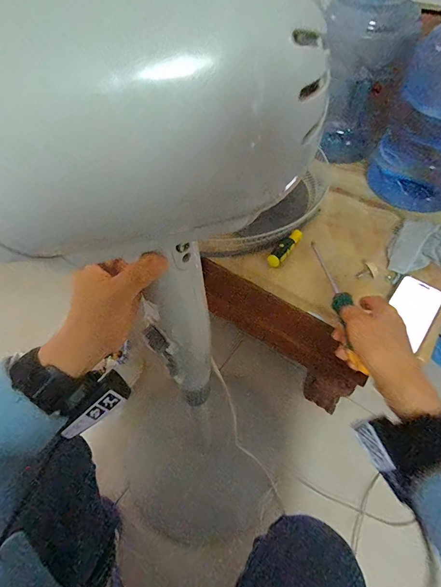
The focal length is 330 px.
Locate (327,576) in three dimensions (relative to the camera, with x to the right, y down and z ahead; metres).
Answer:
(0.114, 0.300, 0.347)

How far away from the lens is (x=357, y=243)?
0.64 metres

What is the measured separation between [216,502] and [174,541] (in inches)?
4.99

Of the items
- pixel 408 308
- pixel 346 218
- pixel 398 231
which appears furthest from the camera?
pixel 346 218

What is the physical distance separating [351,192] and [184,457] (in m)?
0.77

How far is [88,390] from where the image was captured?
295mm

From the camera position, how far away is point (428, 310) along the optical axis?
1.741ft

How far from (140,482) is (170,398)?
0.21 m

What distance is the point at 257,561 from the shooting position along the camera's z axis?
0.39 meters

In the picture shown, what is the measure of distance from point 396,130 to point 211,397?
783 millimetres

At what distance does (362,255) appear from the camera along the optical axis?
2.033 ft

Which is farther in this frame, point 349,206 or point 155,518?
point 155,518

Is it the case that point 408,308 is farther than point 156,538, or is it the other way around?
point 156,538

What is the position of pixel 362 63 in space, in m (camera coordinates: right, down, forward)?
(0.294, -0.477, 0.678)

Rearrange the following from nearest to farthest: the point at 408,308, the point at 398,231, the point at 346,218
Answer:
the point at 408,308, the point at 398,231, the point at 346,218

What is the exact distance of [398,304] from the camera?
0.54 metres

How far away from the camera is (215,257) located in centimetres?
62.1

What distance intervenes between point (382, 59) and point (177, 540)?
114.0cm

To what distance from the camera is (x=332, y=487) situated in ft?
2.68

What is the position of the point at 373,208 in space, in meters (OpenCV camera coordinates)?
(0.329, -0.183, 0.704)

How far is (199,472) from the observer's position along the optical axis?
843 millimetres

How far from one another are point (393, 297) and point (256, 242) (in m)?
0.25

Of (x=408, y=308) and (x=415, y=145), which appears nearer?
(x=408, y=308)
